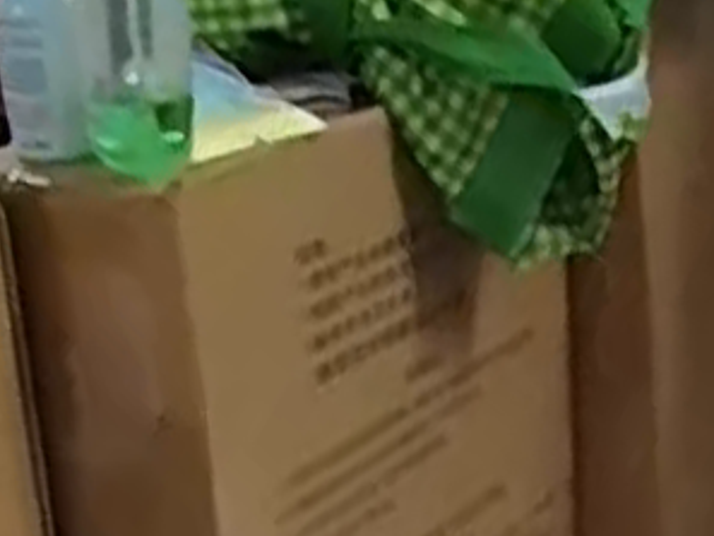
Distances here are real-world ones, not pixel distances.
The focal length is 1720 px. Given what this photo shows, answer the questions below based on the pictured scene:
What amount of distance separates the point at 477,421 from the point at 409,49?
0.565ft

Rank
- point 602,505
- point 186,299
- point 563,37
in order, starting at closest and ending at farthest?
point 186,299 → point 563,37 → point 602,505

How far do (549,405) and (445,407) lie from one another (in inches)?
3.80

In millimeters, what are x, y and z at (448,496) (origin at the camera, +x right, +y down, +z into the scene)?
(38, 95, 721)

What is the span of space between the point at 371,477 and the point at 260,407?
79 mm

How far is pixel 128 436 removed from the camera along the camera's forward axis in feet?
1.955

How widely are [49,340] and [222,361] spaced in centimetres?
6.3

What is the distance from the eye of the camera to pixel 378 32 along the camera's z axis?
0.661 m

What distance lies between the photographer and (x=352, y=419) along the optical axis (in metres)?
0.656

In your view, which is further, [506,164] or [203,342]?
[506,164]

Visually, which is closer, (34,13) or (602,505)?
(34,13)

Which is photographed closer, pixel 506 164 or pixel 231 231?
pixel 231 231

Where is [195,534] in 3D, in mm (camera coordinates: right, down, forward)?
(-55, 91, 586)

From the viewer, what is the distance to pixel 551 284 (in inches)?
30.86

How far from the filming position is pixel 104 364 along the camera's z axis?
59.4 centimetres

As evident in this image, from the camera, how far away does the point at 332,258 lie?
63.2 centimetres

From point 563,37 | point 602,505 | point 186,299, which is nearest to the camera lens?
point 186,299

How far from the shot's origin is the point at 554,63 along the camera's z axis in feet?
2.115

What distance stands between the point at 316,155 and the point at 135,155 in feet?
0.218

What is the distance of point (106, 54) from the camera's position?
607 mm

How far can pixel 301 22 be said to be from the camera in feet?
2.240

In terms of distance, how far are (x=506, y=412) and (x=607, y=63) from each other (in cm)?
18.0

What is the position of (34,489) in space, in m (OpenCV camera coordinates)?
(-0.113, 0.078, 0.600)
